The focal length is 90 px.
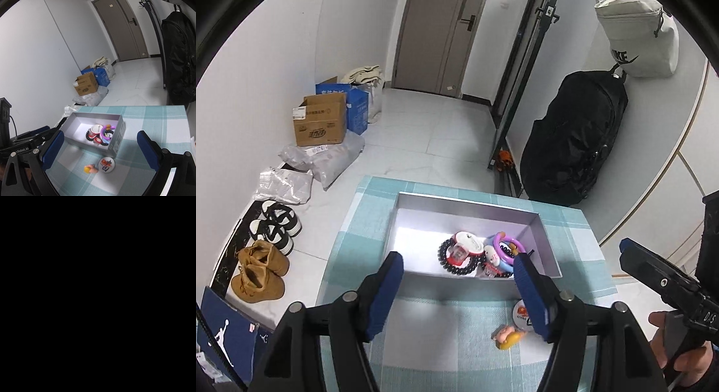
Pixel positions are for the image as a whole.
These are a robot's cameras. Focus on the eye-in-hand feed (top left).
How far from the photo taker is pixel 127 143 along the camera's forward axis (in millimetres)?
210

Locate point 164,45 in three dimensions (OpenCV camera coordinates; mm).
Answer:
(341, -284, 339)

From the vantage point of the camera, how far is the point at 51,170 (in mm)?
206

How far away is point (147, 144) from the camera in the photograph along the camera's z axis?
71 millimetres

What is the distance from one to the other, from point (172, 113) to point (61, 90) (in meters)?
1.146

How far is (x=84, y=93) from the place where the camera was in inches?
48.04

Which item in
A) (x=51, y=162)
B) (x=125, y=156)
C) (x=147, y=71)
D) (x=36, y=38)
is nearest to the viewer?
(x=51, y=162)

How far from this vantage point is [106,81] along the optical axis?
4.752 ft

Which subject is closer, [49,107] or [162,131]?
[162,131]

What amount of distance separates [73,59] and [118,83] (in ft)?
2.543

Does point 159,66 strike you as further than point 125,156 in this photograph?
Yes

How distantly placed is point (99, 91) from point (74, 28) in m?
1.204

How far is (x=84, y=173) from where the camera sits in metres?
0.179

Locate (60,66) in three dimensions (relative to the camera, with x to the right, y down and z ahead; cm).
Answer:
(-49.0, -42.2, 109.7)

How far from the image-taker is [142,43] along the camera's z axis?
178.7 centimetres

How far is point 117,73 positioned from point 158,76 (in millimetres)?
830

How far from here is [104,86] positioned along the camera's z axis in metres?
1.415
